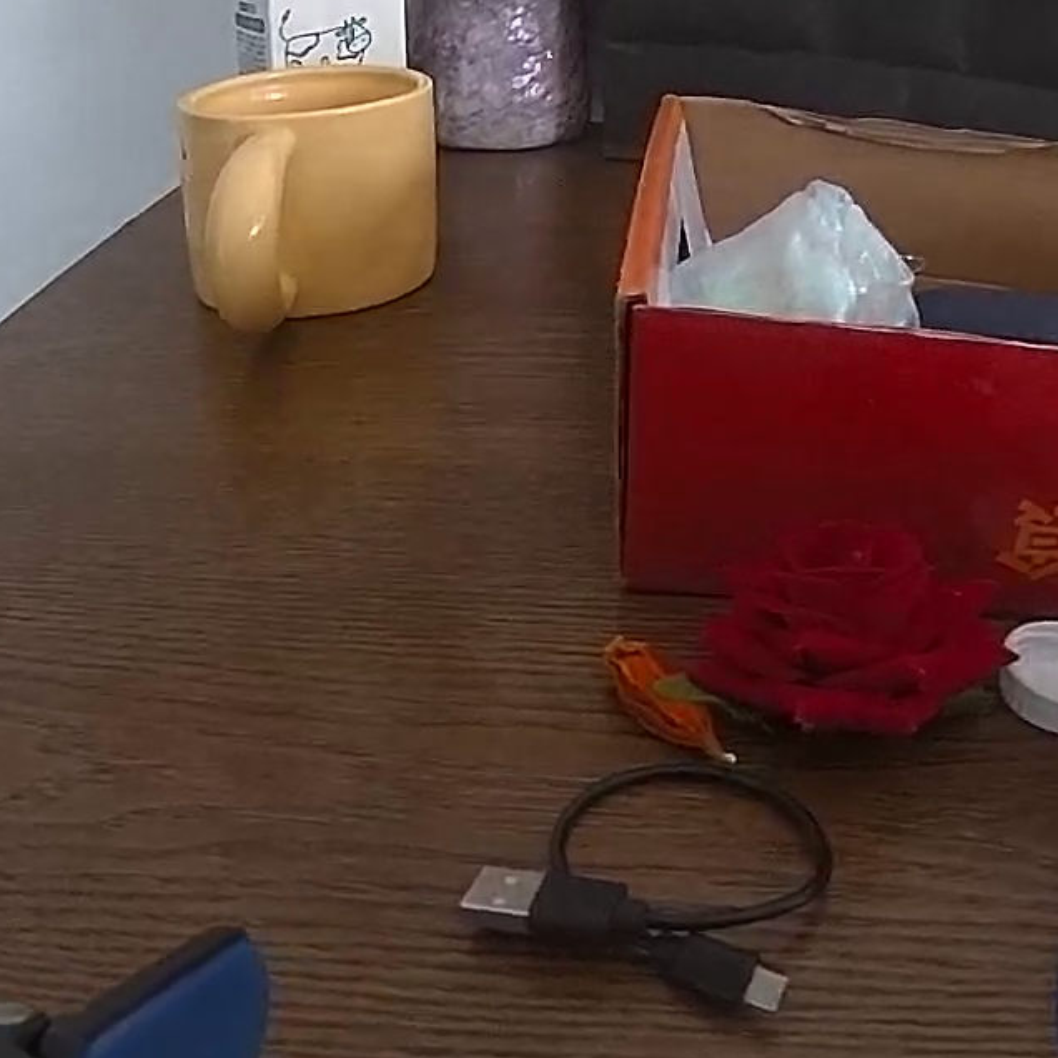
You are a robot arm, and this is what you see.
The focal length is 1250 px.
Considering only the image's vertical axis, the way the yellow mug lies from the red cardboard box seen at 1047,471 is up.
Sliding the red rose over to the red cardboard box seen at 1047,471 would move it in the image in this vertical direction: up.
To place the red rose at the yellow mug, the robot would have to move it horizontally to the left in the image.
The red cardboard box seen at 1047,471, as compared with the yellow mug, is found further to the right in the image.
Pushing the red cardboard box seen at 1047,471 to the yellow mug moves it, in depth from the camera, farther
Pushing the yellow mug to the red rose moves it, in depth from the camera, closer
